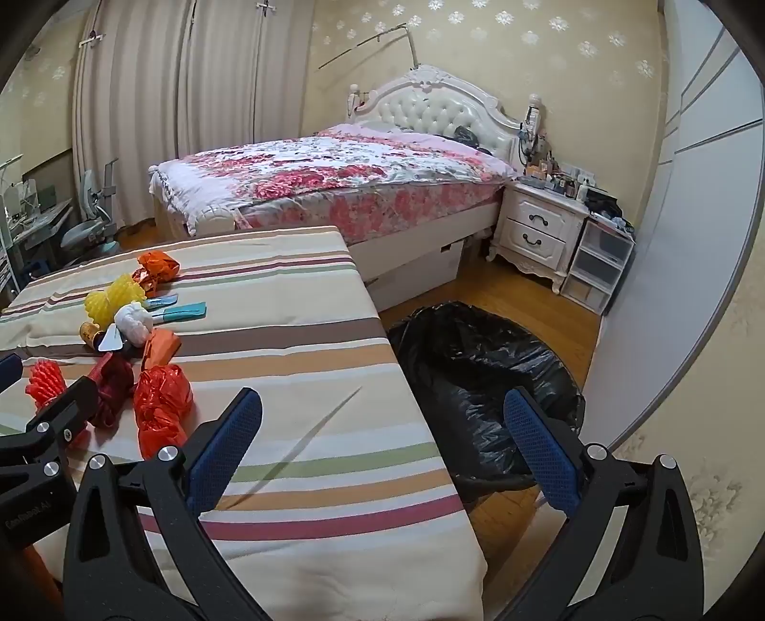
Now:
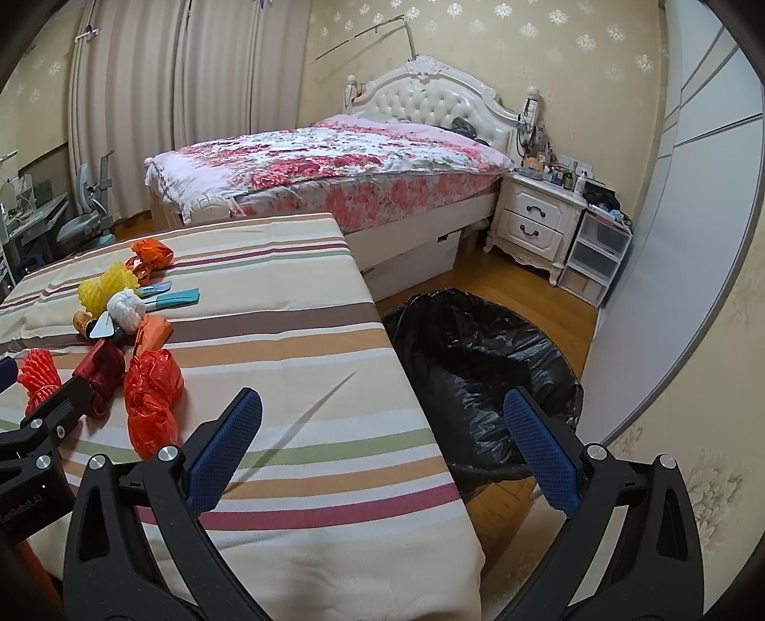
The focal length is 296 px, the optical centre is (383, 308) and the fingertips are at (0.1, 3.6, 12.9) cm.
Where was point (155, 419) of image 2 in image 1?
[166, 433]
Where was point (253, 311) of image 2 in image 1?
[260, 325]
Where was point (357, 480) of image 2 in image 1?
[364, 492]
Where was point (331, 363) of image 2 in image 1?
[337, 378]
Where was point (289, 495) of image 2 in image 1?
[298, 506]
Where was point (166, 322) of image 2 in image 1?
[174, 336]
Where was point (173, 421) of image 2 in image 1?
[184, 435]
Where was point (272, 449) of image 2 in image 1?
[281, 462]
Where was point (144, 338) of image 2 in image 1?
[152, 351]
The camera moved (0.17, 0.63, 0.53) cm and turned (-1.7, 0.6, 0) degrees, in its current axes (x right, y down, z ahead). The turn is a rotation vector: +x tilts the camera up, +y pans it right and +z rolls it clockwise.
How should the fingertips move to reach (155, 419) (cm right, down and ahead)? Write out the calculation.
In image 1: (166, 433)
Lens distortion: too large to triangulate
Estimated depth ≈ 12.5 cm
Right of the camera ≈ -13.3 cm
Down from the camera ≈ 6.5 cm
Offset = (right, down, depth) − fingertips = (-13.3, 6.5, 12.5) − (0.1, 3.6, 12.9) = (-13.4, 2.9, -0.4) cm
Would the fingertips close on that exact spot? no
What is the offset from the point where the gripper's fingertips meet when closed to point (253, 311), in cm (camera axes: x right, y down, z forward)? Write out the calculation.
In image 1: (260, 325)
Lens distortion: small
With the camera's turn undone = (260, 325) rotated by (1.7, -0.6, 0) degrees = (257, 316)
Parallax in y = 316 − 311 = 5 px, too small to triangulate
Estimated depth ≈ 25.8 cm
Right of the camera ≈ -12.2 cm
Down from the camera ≈ 0.3 cm
Offset = (right, down, depth) − fingertips = (-12.2, 0.3, 25.8) − (0.1, 3.6, 12.9) = (-12.3, -3.3, 12.9) cm
Would the fingertips close on that exact spot? no
